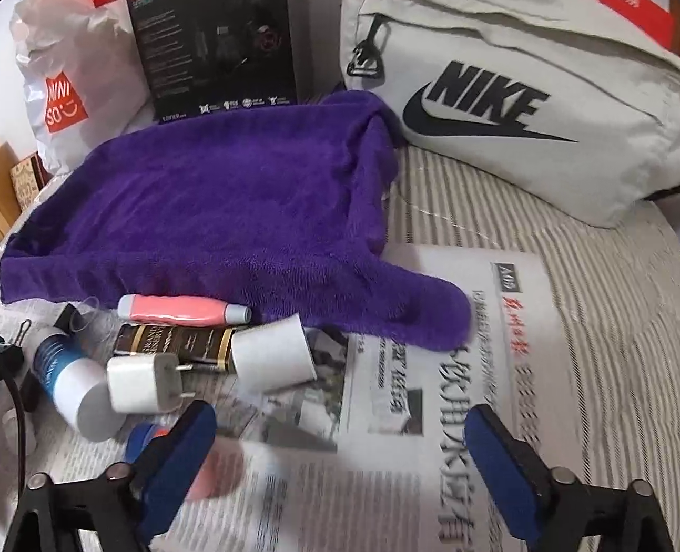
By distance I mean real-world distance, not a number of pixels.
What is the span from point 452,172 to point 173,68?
366 mm

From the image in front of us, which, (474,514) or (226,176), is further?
(226,176)

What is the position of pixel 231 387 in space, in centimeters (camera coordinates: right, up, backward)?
(-5.3, -5.2, -14.3)

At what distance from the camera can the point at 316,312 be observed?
0.504ft

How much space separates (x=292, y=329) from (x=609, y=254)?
0.251 metres

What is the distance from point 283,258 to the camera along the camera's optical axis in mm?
141

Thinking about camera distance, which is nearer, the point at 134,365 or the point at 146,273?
the point at 134,365

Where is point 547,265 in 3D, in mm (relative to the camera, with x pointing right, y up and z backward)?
(139, 11, -186)

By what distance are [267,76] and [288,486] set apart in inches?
15.92

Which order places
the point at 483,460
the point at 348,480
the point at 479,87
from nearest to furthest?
the point at 483,460 < the point at 348,480 < the point at 479,87

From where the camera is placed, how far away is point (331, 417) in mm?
131

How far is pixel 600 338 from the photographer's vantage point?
0.149m

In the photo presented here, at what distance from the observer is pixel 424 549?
0.088 meters

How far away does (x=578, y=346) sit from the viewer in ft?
0.478

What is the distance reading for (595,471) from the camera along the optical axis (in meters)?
0.099

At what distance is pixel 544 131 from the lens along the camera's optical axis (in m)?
0.194

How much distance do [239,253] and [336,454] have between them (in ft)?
0.329
